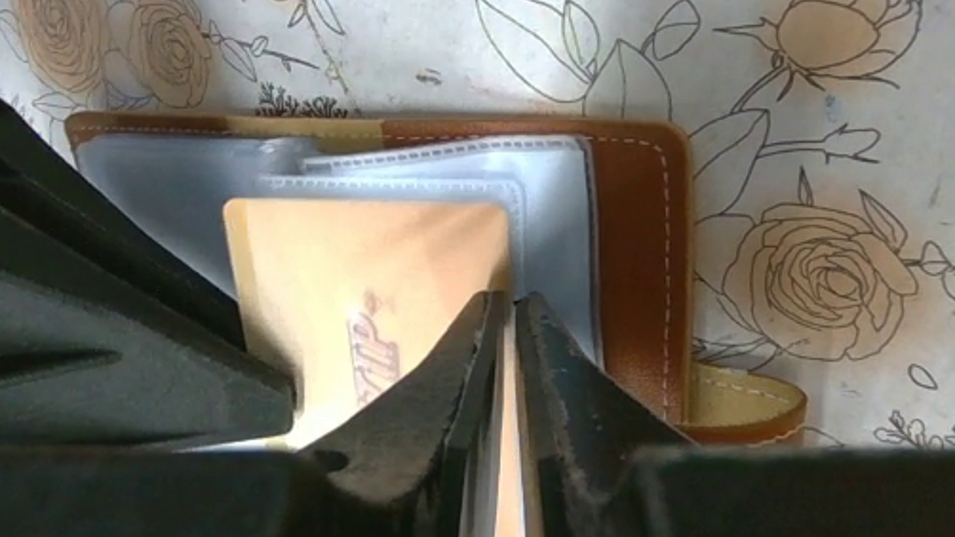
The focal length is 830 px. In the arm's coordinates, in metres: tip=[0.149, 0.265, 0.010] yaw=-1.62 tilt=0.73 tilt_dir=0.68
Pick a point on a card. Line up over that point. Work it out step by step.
Card: pixel (356, 286)
Where the gripper would land: (510, 309)
Gap right in the image ≈ -0.032 m
Gap up in the image ≈ -0.002 m
Image right, in the arm's axes = (cos(yaw), sin(yaw)) = (cos(-1.62), sin(-1.62)) = (-0.049, -0.999)
Image up, in the arm's axes = (-sin(yaw), cos(yaw)) = (0.999, -0.049)
Move = gap right × image right + gap up × image up = -0.032 × (-0.049, -0.999) + (-0.002) × (0.999, -0.049) = (0.000, 0.032) m
Target = tip + move = (0.149, 0.265) + (0.000, 0.032) = (0.149, 0.297) m
Length of the move = √(0.000² + 0.032²) = 0.032 m
Lined up already (within 0.02 m)? 0.032 ≥ 0.02, so no
